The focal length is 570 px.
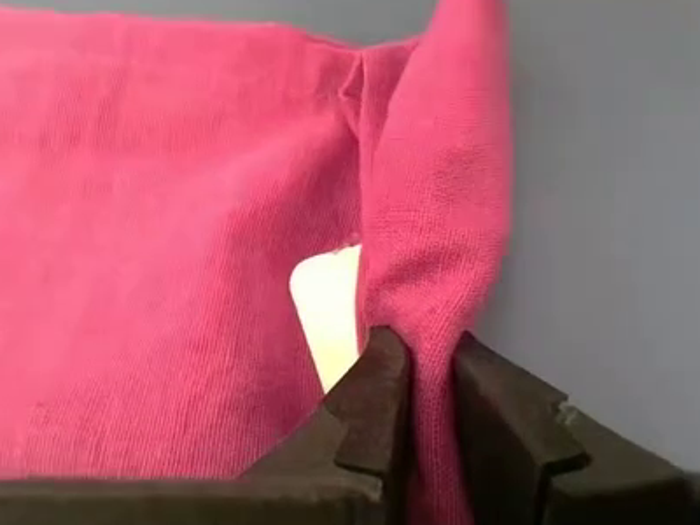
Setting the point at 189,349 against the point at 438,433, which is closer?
the point at 438,433

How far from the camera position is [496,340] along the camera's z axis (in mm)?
112

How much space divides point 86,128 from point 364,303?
0.094 meters

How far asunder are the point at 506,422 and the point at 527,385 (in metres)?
0.012

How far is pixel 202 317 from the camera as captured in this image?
0.128 m

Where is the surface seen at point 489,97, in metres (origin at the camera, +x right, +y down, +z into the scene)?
(0.029, -0.034, 0.116)

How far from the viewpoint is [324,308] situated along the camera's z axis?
0.127 meters

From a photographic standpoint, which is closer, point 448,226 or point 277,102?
point 448,226

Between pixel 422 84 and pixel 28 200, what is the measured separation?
0.103m

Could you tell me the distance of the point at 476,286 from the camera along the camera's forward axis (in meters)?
0.102

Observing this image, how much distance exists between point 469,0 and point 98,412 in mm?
121

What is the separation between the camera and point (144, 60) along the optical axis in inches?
6.13

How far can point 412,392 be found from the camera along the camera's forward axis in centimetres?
9.4

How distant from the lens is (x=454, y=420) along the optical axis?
3.59 inches

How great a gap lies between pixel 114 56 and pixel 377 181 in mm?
88

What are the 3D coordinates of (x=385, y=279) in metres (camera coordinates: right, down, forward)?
(0.007, 0.003, 0.107)

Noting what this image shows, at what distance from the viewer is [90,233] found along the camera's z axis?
14.3 cm

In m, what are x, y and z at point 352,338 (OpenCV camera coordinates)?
(0.001, 0.016, 0.120)

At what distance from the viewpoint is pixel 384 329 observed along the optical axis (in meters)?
0.102

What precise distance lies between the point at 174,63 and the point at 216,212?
0.049m
